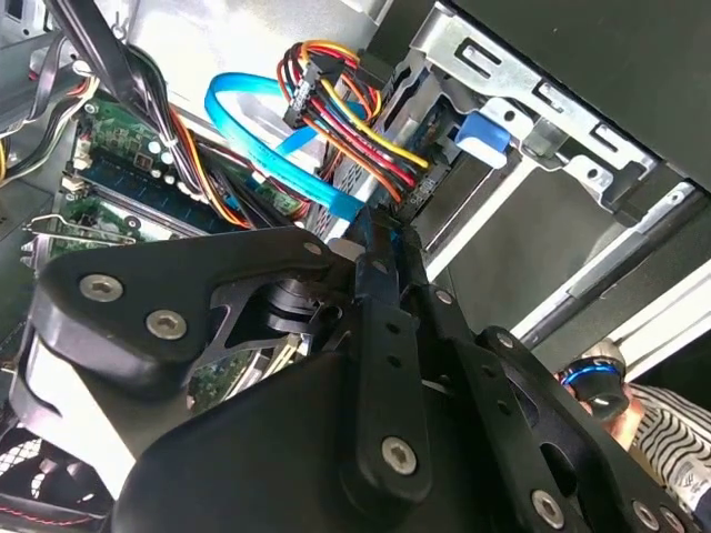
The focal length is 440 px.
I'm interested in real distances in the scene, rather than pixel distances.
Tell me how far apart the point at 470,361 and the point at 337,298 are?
35 millimetres

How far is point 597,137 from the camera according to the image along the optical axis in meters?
0.124

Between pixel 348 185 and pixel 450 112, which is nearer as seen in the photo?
pixel 450 112

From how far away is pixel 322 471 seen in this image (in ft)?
0.208

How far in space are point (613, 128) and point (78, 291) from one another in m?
0.135

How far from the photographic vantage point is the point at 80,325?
63 mm

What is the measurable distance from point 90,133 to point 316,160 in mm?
146

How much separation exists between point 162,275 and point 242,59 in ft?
0.762

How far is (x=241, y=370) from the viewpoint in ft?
1.057

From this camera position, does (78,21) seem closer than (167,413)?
No

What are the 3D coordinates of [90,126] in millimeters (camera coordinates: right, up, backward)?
(-167, 88, -278)

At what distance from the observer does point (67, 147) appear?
295mm

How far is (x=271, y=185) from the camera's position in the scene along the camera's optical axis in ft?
0.852

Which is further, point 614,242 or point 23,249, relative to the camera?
point 23,249

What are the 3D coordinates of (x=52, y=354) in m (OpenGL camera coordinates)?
(-0.046, -0.014, -0.066)

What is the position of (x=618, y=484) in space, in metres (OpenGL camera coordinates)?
(0.050, -0.042, -0.082)

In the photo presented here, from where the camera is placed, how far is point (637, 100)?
113mm

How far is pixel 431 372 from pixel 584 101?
8.3 cm

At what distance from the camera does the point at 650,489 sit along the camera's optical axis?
0.086 meters

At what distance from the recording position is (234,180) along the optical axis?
0.825 ft

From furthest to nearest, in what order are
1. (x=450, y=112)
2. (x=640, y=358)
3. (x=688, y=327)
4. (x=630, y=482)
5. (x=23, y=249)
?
(x=640, y=358) > (x=688, y=327) > (x=23, y=249) > (x=450, y=112) > (x=630, y=482)

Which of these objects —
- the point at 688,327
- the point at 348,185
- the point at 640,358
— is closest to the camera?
the point at 348,185

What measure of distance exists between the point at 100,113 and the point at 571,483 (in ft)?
1.016
